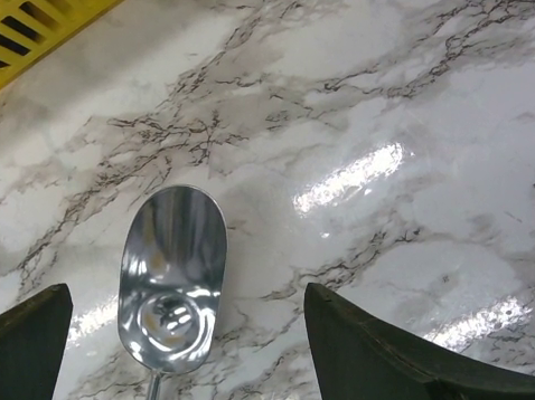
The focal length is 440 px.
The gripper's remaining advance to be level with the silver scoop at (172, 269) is 6 cm.
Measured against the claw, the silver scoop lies left.
